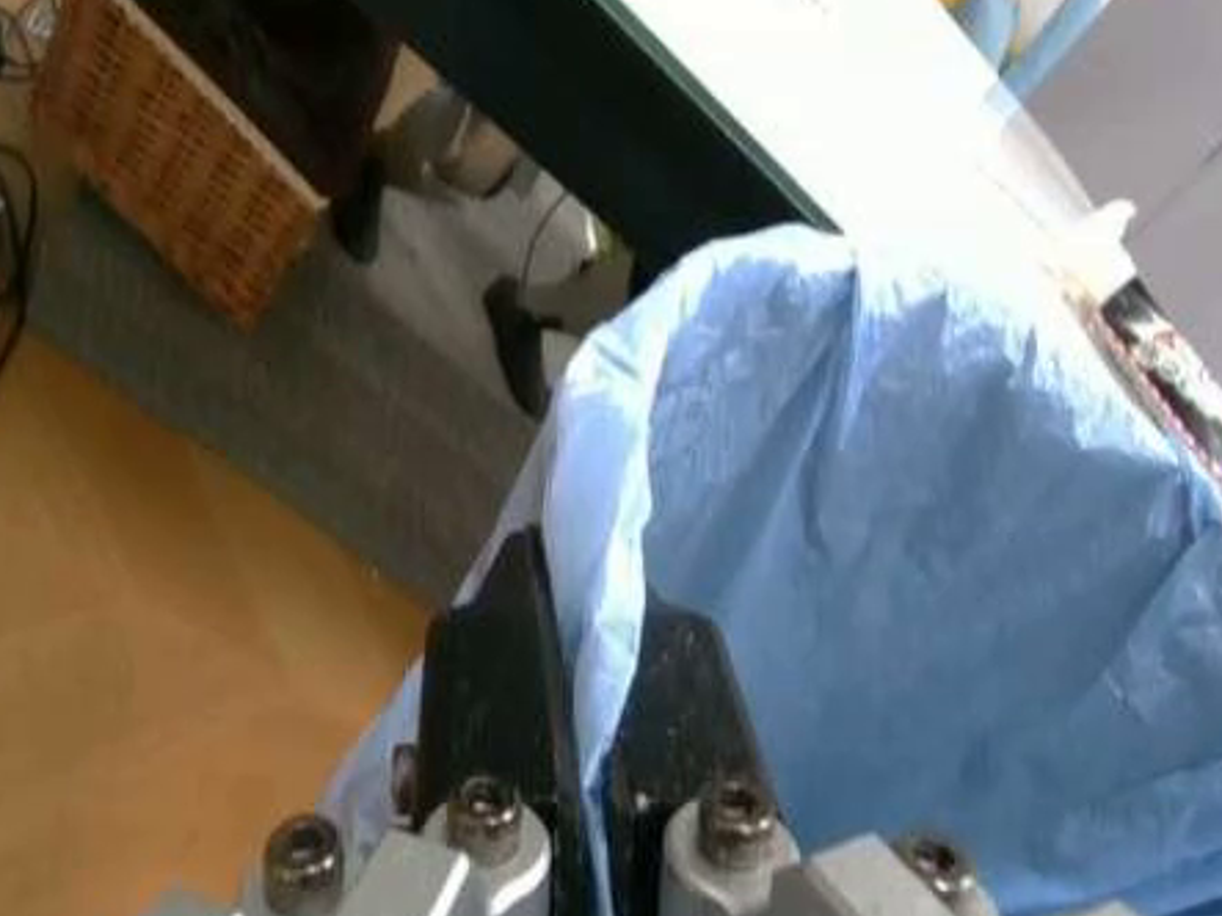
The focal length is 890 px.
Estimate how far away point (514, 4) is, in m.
0.235
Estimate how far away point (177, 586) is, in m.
0.974
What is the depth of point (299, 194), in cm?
94.7
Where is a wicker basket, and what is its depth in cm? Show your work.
Pixel: (155, 139)
Edge pixels: (104, 198), (217, 88)
Apparent span = √((217 - 104)² + (198 - 88)²) = 158 px
True span ≈ 17.2 cm
Depth = focal length · true span / apparent span = 890 · 17.2 / 158 = 96.9 cm
